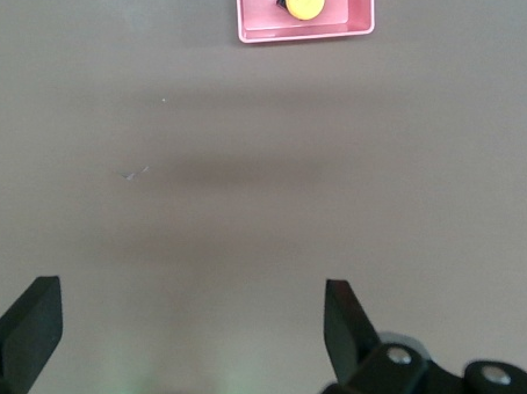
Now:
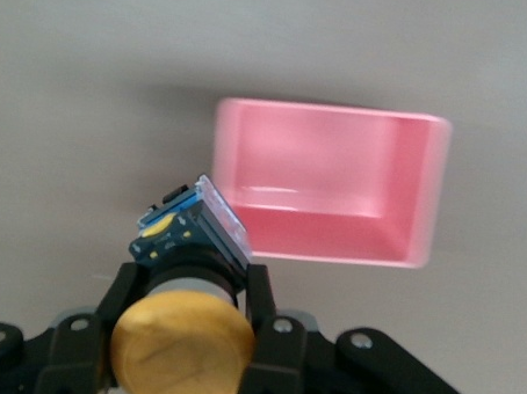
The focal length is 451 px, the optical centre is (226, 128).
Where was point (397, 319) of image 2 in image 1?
[372, 85]
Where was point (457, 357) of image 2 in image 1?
[419, 108]
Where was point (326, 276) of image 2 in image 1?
[317, 60]
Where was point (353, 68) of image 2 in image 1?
out of view
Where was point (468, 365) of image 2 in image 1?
[427, 113]
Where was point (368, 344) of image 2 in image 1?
on the gripper
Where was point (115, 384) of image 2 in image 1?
on the gripper
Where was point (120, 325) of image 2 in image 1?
on the gripper
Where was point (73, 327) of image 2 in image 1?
on the gripper
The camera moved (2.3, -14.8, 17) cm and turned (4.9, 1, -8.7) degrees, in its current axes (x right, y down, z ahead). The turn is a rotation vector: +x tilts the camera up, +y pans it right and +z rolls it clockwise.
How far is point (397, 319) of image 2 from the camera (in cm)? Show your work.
Match in image 1: (372, 85)
Lens distortion: small
Without the rotation = (372, 85) rotated by (-4.9, -1, 8.7) degrees = (365, 145)
Disparity in y = 145 - 319 = -174 px
Pixels from centre = 145 - 128 = 17 px
Depth = (focal length * move down - pixels from centre * move ahead) / disparity = (451 * (-14.8) - 17 * 17) / (-174) = (-6674.8 - 289) / (-174) = -6963.8 / (-174) = 40.0 cm
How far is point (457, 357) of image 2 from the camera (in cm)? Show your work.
Match in image 1: (419, 108)
Lens distortion: small
Without the rotation = (419, 108) rotated by (-4.9, -1, 8.7) degrees = (408, 175)
Disparity in y = 175 - 357 = -182 px
Pixels from centre = 175 - 128 = 47 px
Depth = (focal length * move down - pixels from centre * move ahead) / disparity = (451 * (-14.8) - 47 * 17) / (-182) = (-6674.8 - 799) / (-182) = -7473.8 / (-182) = 41.1 cm
